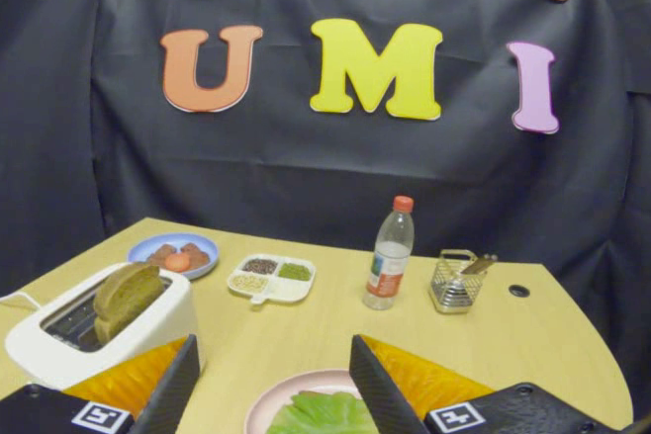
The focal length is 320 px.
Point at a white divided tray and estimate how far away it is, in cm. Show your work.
Location: (270, 287)
Edges: (229, 274), (310, 287)
Size in the image = √((310 - 229)² + (287 - 274)²) = 82 px
Physical size ≈ 16.0 cm
Distance = focal length · physical size / size in the image = 320 · 16.0 / 82 = 62.4 cm
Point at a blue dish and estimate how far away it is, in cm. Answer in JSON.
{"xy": [182, 237], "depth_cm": 73.2}
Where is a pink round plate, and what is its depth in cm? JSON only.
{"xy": [323, 381], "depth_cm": 33.7}
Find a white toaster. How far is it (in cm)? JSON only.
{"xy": [54, 346], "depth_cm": 18.7}
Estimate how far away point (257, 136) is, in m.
0.88
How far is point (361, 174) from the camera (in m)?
0.85
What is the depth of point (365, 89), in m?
0.80
